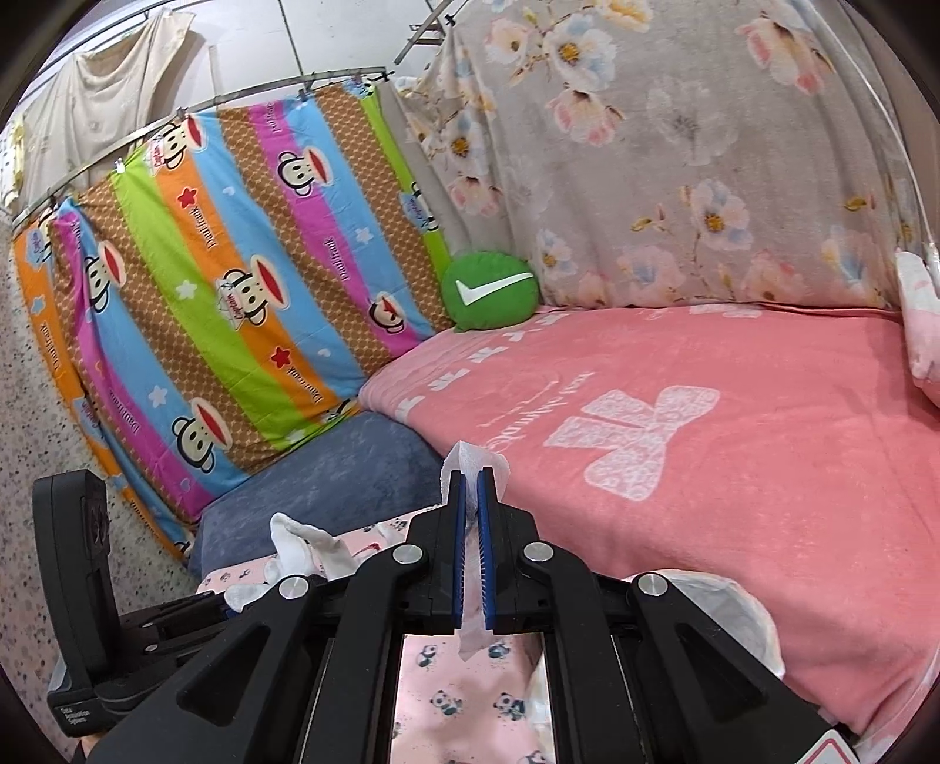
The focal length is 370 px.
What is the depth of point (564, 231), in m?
0.993
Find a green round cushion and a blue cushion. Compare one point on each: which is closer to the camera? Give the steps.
Green round cushion: at (487, 290), depth ≈ 124.6 cm
Blue cushion: at (370, 471), depth ≈ 85.1 cm
Depths: 85.1 < 124.6
Closer to the camera: blue cushion
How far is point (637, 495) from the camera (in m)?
0.406
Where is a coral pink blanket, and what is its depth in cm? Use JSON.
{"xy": [765, 449], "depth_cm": 36.1}
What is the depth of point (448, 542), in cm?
8.5
